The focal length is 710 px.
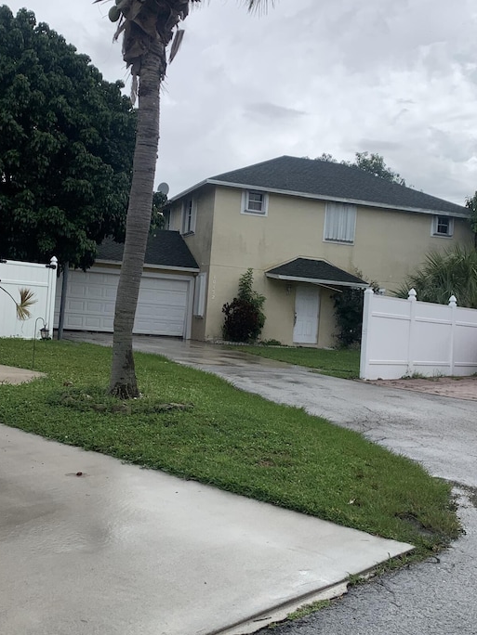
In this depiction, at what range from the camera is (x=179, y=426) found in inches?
293

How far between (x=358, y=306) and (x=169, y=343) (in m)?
7.09

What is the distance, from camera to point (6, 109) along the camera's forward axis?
18351mm

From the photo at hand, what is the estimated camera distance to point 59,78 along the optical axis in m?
19.0

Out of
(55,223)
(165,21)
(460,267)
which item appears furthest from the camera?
(460,267)

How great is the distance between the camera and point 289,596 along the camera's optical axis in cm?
387

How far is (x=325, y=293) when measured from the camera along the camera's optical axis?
25.8 metres

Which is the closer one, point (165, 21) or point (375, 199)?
point (165, 21)

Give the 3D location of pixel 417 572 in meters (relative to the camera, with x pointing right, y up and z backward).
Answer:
(1.11, -1.58, -4.42)

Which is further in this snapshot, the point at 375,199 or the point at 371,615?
the point at 375,199

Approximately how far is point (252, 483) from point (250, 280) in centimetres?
1932

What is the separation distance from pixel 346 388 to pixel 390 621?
381 inches

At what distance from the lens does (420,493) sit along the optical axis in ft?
19.6

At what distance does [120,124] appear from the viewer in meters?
20.3

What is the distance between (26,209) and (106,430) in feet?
42.3

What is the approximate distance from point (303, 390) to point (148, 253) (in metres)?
14.4

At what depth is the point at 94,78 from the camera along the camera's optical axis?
20.4 meters

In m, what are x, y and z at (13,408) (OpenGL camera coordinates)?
(-2.48, -1.01, -7.93)

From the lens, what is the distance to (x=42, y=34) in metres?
19.2

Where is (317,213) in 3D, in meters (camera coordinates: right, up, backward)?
(2.89, 3.79, -25.91)

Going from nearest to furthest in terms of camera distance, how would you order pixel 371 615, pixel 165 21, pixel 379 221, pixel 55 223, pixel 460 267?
pixel 371 615
pixel 165 21
pixel 55 223
pixel 460 267
pixel 379 221

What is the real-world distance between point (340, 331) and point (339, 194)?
5.06 metres

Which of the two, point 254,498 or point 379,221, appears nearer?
point 254,498
